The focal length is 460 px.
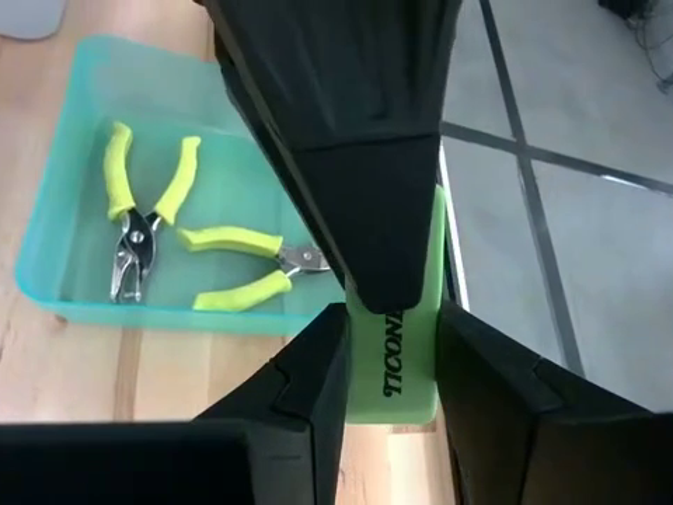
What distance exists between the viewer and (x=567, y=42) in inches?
95.16

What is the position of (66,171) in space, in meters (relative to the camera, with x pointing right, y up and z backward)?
(-0.171, 0.051, -0.295)

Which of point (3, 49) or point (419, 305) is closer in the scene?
point (419, 305)

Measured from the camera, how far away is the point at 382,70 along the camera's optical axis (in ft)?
0.261

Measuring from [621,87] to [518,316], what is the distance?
5.692ft

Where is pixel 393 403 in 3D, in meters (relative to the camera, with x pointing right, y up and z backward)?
(0.013, -0.034, -0.104)

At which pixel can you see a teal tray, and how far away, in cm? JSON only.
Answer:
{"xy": [51, 239], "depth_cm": 27.7}

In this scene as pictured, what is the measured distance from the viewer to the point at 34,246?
0.250 meters

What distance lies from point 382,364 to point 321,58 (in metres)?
0.064

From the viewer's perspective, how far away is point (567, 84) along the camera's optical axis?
2243mm

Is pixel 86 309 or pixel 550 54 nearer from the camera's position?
pixel 86 309

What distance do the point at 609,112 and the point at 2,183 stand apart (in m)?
2.656

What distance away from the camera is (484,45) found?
83.09 inches

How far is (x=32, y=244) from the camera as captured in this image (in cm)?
25.0

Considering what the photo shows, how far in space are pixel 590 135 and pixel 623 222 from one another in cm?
46.5

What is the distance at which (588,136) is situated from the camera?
2132 mm

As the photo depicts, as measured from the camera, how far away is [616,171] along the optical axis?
2114 mm
